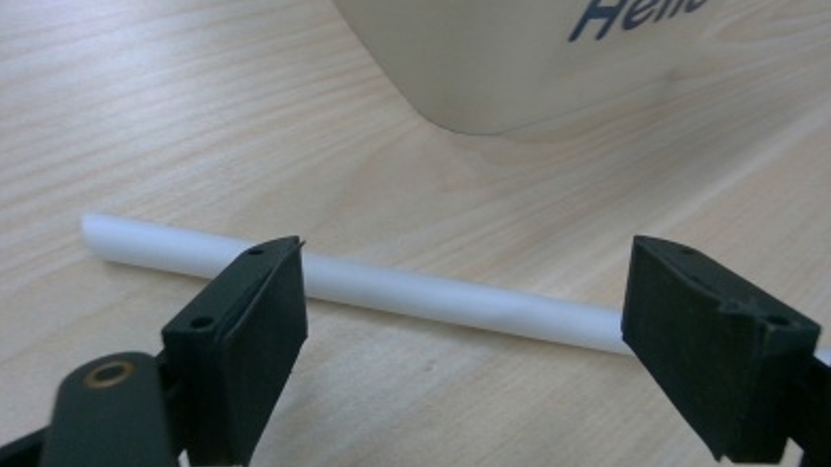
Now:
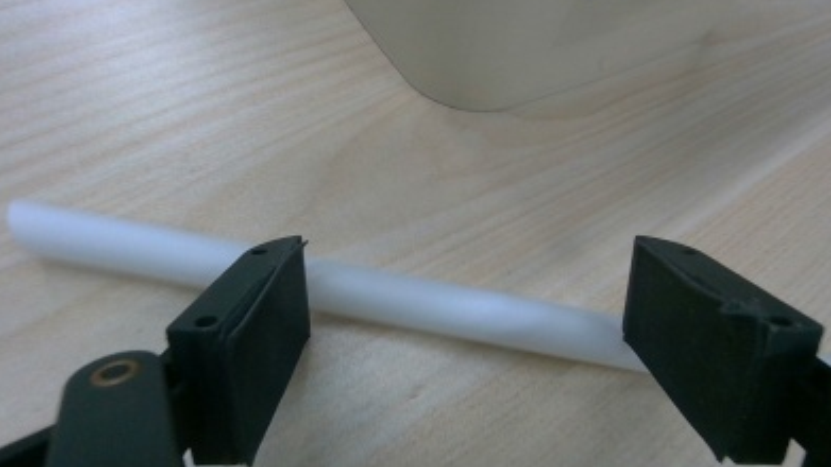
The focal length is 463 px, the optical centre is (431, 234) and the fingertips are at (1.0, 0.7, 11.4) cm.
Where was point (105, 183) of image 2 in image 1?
[160, 192]
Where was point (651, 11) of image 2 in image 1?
[623, 53]
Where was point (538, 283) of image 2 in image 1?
[530, 278]
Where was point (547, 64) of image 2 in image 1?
[535, 96]
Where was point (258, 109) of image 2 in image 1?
[287, 130]
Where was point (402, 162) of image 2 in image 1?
[413, 177]
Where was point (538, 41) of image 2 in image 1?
[528, 76]
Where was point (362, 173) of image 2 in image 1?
[379, 185]
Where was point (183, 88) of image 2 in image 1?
[221, 111]
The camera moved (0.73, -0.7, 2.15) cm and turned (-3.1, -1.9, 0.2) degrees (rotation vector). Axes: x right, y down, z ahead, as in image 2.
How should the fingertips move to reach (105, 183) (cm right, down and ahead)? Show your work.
Same point in image 1: (160, 192)
Lens distortion: small
Without the rotation = (160, 192) rotated by (3.1, 1.9, -0.2) degrees = (178, 169)
Shift in x = 178 − 105 = 73 px
Pixels from centre = 178 − 431 = -253 px
Depth = (focal length × move right − pixels from centre × move ahead) ÷ shift = (463 × 0.73 − (-253) × 2.15) ÷ 73 = (337.99 − (-543.95)) ÷ 73 = 881.94 ÷ 73 = 12.1 cm
Right of the camera = (x − centre x) × depth ÷ focal length = (105 − 431) × 12.1 ÷ 463 = -8.5 cm
Down from the camera = (y − centre y) × depth ÷ focal length = (183 − 234) × 12.1 ÷ 463 = -1.3 cm
From the fingertips = (right, down, depth) − fingertips = (-8.5, -1.3, 12.1) − (1.0, 0.7, 11.4) = (-9.5, -2.0, 0.7) cm
Between the fingers? no
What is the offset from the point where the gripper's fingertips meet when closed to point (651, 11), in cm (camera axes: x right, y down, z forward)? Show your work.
Same point in image 1: (623, 53)
Lens distortion: small
Without the rotation = (623, 53) rotated by (3.1, 1.9, -0.2) degrees = (645, 20)
Shift in y = 20 − 11 = 9 px, too small to triangulate
Depth ≈ 14.4 cm
Right of the camera = (x − centre x) × depth ÷ focal length = (651 − 431) × 14.4 ÷ 463 = 6.8 cm
Down from the camera = (y − centre y) × depth ÷ focal length = (11 − 234) × 14.4 ÷ 463 = -6.9 cm
From the fingertips = (right, down, depth) − fingertips = (6.8, -6.9, 14.4) − (1.0, 0.7, 11.4) = (5.8, -7.6, 3.0) cm
Between the fingers? no
